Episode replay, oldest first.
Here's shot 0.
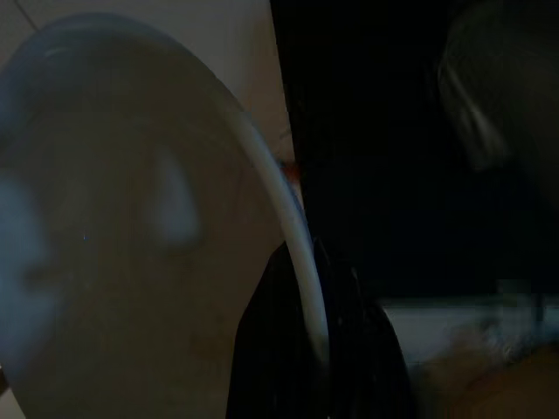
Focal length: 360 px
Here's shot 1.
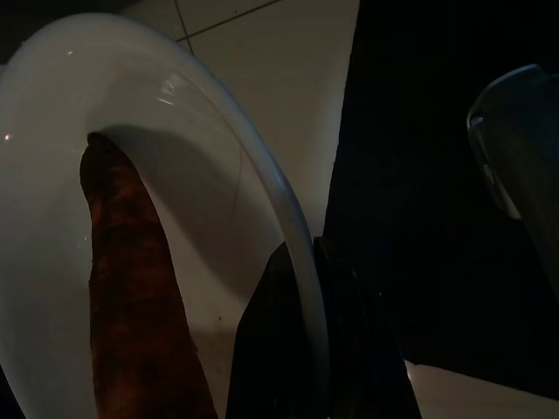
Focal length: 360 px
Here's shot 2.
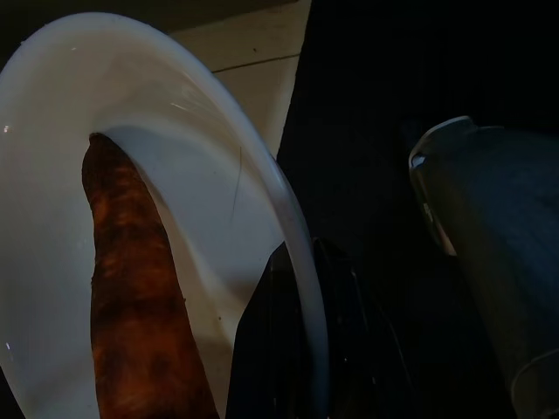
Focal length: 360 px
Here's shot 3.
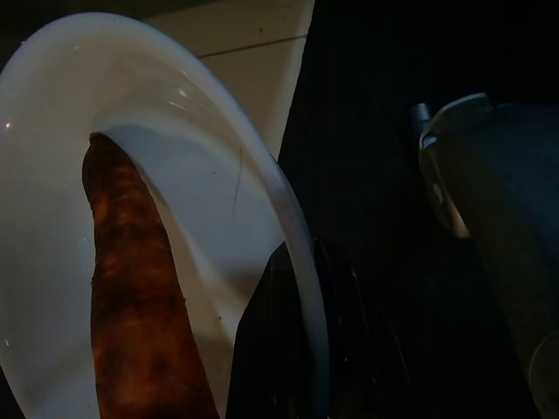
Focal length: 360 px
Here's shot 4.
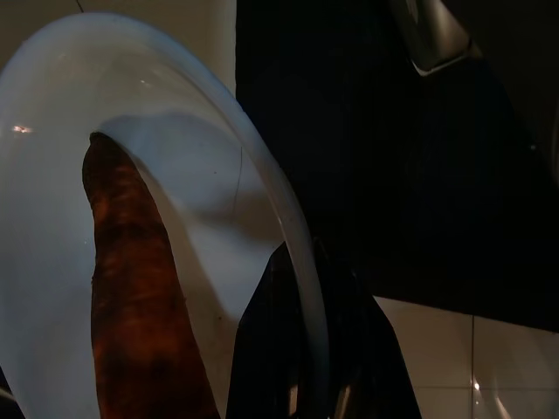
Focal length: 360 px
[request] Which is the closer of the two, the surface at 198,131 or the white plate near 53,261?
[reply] surface at 198,131
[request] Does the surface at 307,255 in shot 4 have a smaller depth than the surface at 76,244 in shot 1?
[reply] yes
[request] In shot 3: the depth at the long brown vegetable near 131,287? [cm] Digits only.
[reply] 10.3
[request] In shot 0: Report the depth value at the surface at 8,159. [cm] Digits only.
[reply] 14.1
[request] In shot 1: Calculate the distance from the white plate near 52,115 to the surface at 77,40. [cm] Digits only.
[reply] 4.3
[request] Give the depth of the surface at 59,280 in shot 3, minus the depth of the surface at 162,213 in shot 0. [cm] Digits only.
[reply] 3.7
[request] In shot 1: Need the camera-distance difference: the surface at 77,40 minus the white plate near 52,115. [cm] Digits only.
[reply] -3.0
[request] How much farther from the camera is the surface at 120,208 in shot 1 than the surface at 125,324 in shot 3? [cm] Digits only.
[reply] 2.7
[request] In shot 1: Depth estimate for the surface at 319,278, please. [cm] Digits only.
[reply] 7.5
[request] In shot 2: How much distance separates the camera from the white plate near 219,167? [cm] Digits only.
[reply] 12.0
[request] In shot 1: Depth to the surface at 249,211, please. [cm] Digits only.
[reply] 12.5
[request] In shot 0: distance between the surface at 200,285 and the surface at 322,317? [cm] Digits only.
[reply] 6.8
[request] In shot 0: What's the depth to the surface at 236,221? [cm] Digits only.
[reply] 11.0
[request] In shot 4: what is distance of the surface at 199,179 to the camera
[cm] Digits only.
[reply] 13.2
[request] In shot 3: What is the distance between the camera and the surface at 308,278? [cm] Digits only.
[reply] 7.1
